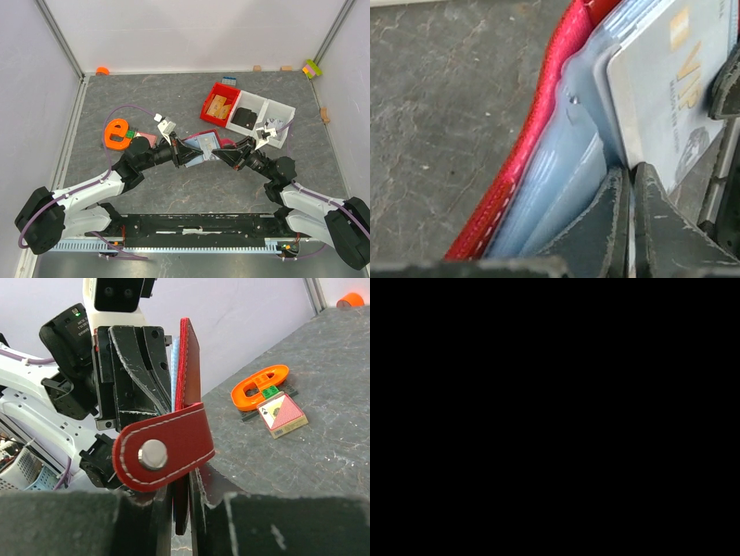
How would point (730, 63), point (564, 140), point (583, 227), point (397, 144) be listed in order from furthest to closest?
point (397, 144) > point (730, 63) > point (564, 140) > point (583, 227)

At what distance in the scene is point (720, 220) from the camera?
44.9 cm

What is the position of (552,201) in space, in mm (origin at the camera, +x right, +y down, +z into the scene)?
(0, 15, 119)

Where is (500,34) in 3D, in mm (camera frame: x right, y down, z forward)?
(-50, -100, 460)

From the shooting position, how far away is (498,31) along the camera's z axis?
0.462m

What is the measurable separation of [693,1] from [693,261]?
73mm

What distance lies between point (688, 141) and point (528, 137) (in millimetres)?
74

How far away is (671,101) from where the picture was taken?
0.137 meters

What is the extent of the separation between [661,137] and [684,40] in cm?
3.2

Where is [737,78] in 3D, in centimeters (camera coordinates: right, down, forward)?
(6.6, -2.2, 16.2)

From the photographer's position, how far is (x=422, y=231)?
1.106ft

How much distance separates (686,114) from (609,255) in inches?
3.25

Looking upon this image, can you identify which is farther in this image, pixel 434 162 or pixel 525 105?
pixel 525 105

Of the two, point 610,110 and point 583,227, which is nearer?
point 583,227

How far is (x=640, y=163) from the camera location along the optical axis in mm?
139

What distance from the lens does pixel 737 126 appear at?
0.547m

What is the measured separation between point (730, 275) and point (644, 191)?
0.275ft

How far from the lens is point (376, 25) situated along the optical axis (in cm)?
40.6

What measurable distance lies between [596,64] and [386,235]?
260mm

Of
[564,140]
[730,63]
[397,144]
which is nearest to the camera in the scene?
[564,140]

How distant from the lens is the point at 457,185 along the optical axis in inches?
14.34

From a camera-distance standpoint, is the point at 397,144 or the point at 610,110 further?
the point at 397,144

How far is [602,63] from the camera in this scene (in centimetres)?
10.6
